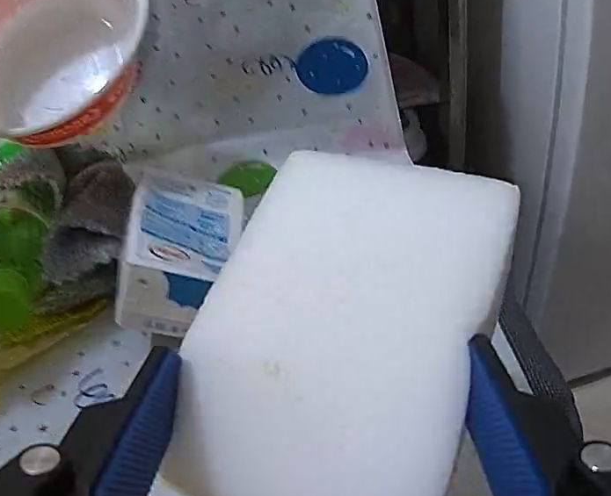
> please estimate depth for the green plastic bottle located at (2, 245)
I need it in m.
0.288 m
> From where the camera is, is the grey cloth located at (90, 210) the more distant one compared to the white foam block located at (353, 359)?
Yep
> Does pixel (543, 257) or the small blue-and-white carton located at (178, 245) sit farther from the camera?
Pixel (543, 257)
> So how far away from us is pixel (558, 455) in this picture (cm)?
7.4 cm
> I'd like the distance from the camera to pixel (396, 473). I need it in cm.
10.0 cm
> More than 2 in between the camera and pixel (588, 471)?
Yep
